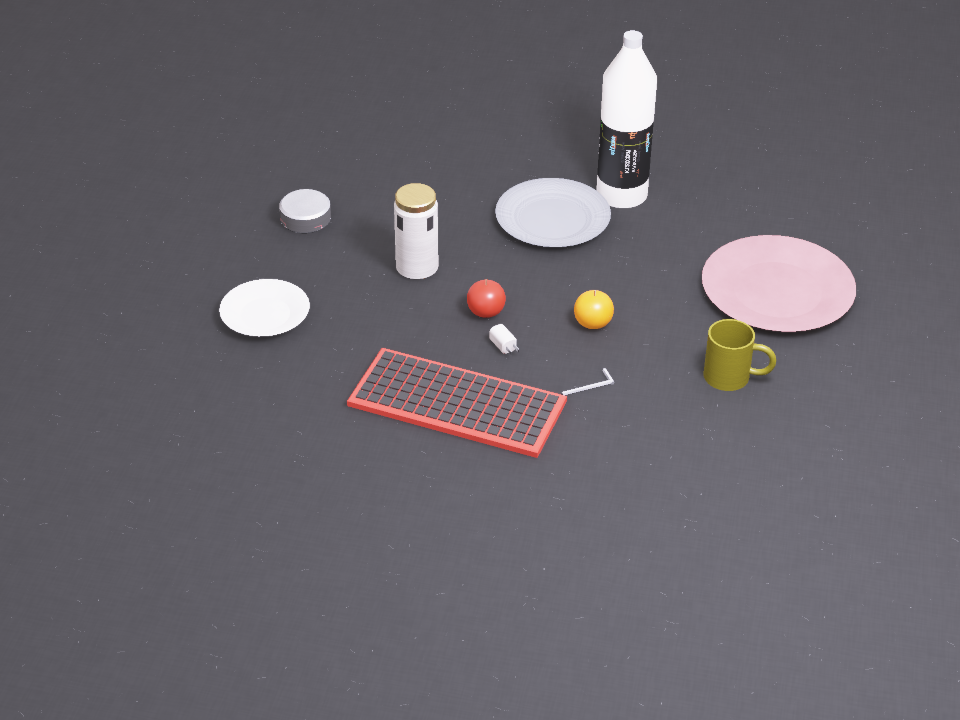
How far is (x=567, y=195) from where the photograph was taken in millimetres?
3062

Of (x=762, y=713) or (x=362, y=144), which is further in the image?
(x=362, y=144)

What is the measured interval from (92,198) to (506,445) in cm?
93.0

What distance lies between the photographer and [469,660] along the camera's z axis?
7.591ft

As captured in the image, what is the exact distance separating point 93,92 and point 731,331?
1325 mm

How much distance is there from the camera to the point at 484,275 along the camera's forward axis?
2.910m

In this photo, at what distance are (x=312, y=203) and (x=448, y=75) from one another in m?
0.504

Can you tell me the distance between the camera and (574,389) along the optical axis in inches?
106.14

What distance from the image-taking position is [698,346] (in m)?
2.780

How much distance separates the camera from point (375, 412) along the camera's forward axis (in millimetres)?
2658

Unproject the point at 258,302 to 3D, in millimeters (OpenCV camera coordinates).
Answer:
(-352, -91, 2849)

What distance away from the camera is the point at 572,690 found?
2.278m

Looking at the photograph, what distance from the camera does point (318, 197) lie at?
3008 mm

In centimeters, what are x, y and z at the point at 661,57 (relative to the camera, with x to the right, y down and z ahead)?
(34.5, -57.6, 340.9)

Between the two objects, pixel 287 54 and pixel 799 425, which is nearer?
pixel 799 425

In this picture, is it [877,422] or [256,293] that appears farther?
[256,293]

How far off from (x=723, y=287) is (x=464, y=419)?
1.705 ft
